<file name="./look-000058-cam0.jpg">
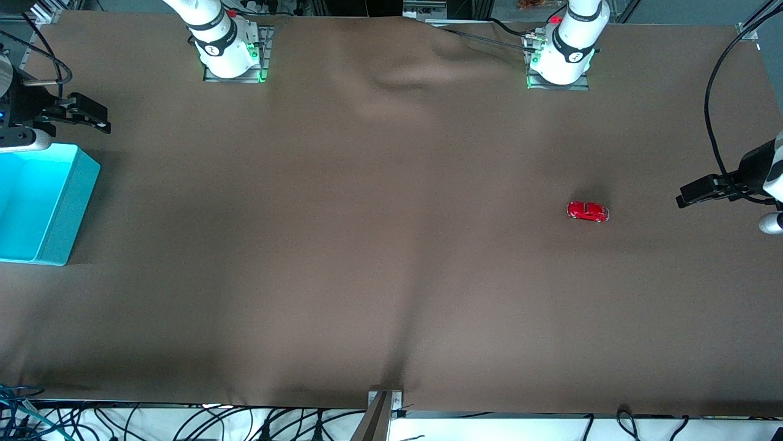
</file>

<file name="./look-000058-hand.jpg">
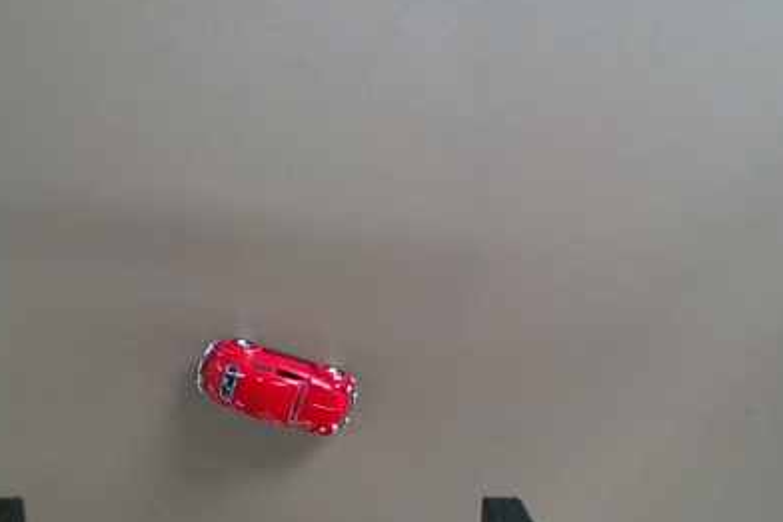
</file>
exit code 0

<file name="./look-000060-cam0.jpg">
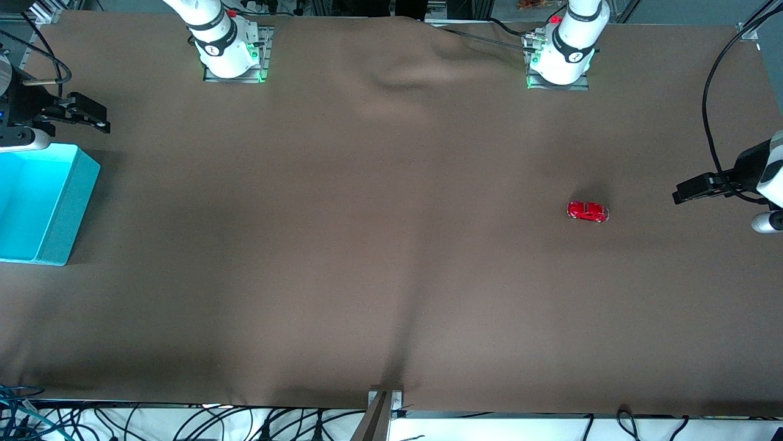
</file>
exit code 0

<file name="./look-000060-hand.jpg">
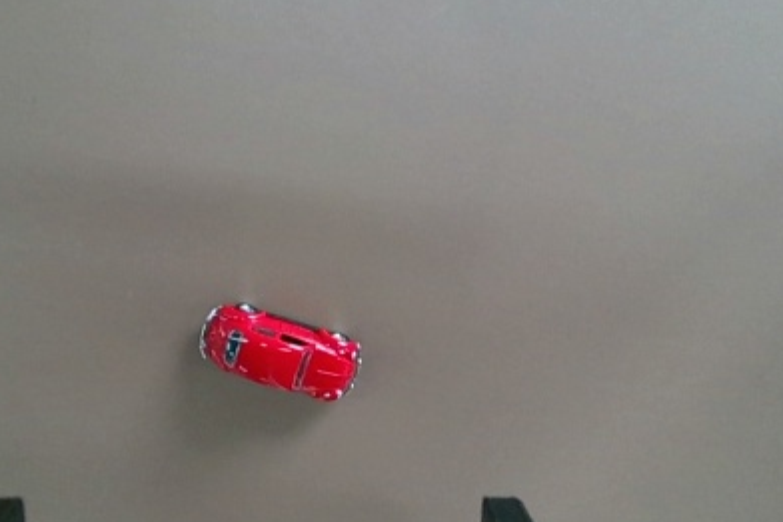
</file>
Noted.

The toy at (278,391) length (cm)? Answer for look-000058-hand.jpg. 11.2 centimeters
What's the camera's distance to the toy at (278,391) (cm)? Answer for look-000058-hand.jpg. 52.4 centimeters
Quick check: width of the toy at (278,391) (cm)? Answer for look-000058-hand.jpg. 4.7 centimeters
